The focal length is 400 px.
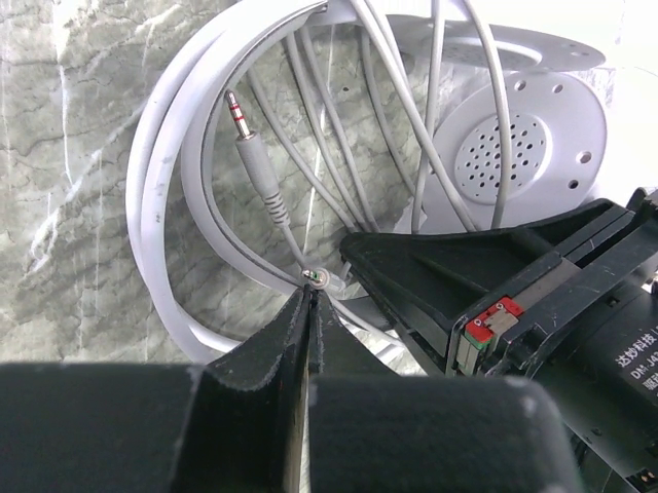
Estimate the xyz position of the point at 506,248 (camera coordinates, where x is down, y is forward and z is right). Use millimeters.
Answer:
(0, 178, 79)

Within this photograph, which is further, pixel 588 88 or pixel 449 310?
pixel 588 88

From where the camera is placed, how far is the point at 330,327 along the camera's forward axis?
10.5cm

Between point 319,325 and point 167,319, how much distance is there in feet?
0.22

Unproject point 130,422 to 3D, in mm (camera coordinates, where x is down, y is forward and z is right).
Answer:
(14, 32, -16)

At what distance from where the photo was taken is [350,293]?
0.767ft

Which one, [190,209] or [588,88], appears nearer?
[190,209]

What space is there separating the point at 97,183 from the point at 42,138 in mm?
20

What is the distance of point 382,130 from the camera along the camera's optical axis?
0.22m

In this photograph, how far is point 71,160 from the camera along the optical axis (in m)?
0.13

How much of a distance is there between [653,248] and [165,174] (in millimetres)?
166

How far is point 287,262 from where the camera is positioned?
200mm

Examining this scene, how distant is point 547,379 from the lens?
144 mm

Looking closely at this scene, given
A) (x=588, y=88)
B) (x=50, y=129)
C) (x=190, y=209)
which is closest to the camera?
(x=50, y=129)

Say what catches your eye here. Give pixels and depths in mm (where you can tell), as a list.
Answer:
- jack plug (252, 144): 154 mm
- pale cable (291, 238)

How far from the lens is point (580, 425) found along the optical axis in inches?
5.52

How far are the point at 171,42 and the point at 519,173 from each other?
170 millimetres

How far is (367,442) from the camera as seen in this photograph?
31 millimetres
